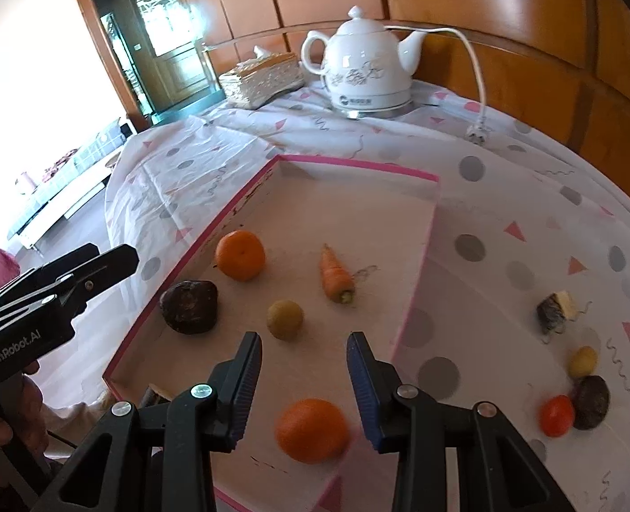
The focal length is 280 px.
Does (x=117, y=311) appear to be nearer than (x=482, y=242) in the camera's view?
No

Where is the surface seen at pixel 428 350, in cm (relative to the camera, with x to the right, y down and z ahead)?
(7.7, 6.3, 16.7)

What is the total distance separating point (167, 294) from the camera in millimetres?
193

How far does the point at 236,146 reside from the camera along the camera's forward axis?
412 mm

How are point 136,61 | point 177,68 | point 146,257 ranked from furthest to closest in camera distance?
point 177,68, point 136,61, point 146,257

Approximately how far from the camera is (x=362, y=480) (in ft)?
0.396

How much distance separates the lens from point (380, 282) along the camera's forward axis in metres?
0.204

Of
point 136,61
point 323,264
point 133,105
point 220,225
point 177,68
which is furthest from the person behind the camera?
point 177,68

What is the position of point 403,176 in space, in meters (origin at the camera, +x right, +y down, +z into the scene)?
(0.085, -0.076, 0.247)

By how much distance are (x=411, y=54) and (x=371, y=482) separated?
1.622 ft

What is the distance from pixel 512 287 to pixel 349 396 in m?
0.157

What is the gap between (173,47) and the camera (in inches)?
103.52

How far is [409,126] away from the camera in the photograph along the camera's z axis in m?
0.324

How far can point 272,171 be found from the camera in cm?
30.0

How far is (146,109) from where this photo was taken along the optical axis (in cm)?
295.9

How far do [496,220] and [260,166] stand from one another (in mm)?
294

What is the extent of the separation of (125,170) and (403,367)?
24.64 inches

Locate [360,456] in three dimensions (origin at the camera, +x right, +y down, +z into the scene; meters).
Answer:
(0.029, 0.119, 0.131)

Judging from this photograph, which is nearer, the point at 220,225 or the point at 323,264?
the point at 323,264

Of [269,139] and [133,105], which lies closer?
[269,139]

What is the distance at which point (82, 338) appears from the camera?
0.849m

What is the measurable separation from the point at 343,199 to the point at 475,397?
21.1 centimetres

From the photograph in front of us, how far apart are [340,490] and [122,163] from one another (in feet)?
2.205
